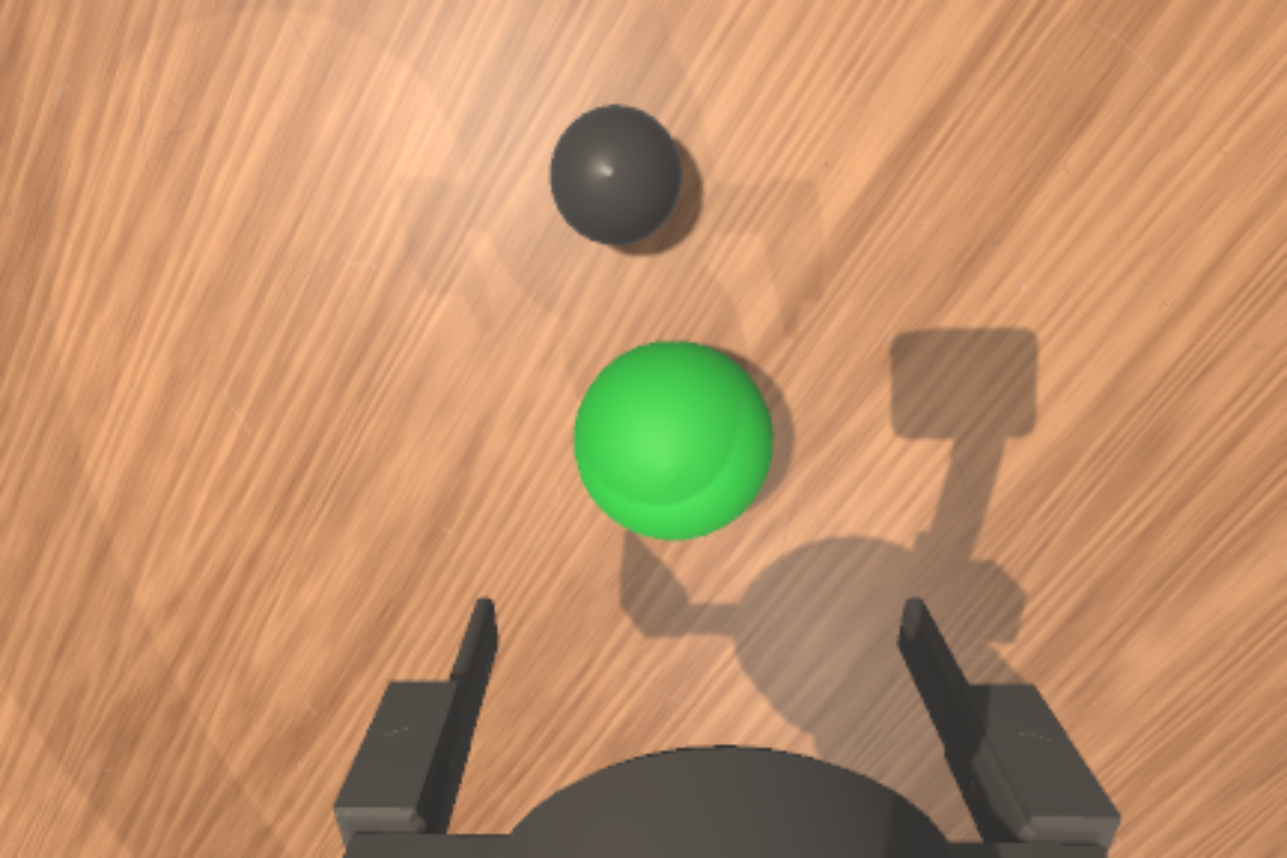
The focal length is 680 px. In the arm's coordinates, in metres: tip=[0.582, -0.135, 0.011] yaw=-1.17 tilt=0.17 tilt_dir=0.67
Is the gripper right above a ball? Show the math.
Ball: pixel (674, 439)
Spot straight below the gripper: (693, 537)
Error right in the picture ≈ -0.006 m
Error up in the picture ≈ 0.039 m
Picture right, in the arm's axes = (cos(yaw), sin(yaw)) = (cos(-1.17), sin(-1.17)) = (0.390, -0.921)
Picture up, in the arm's axes = (-sin(yaw), cos(yaw)) = (0.921, 0.390)
Move = error right * picture right + error up * picture up = -0.006 * (0.390, -0.921) + 0.039 * (0.921, 0.390) = (0.034, 0.021) m
Goal = tip + move = (0.582, -0.135) + (0.034, 0.021) = (0.616, -0.114) m
Length of the move = sqrt(0.034^2 + 0.021^2) = 0.040 m
Lined up (within 0.02 m)? 0.040 >= 0.02, so no
